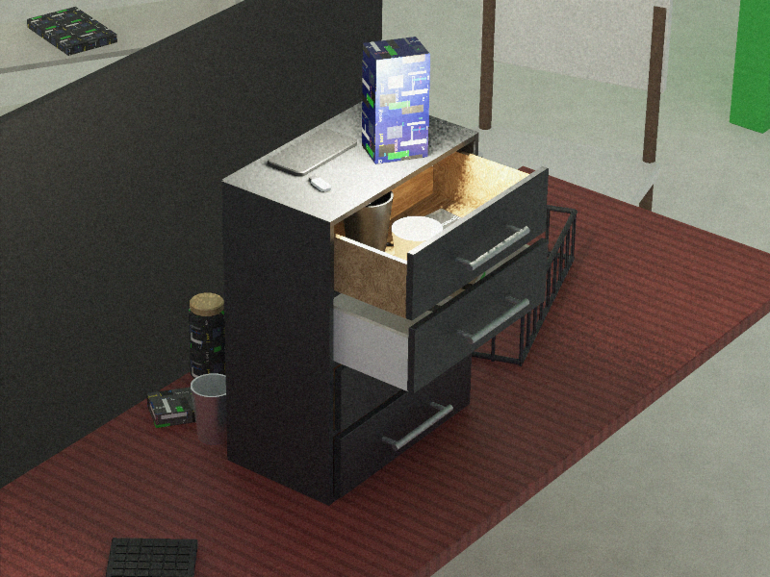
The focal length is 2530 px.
Tell me the distance from the viewpoint to the point at 316,429. Give it in m. 3.88
I'd like the distance from the camera to the box at 171,407. Give it in m. 4.12
How far does the camera sit from the jar at 207,335? Give it in m. 4.18
Give the depth of the phone at 312,152 relative to the camera. Give it in m. 3.86
What's the camera's distance to the point at 444,304? Give it in m. 3.75
From where the camera sits, does the point at 243,160 lie nearer than the point at 403,263? Answer yes or no. no
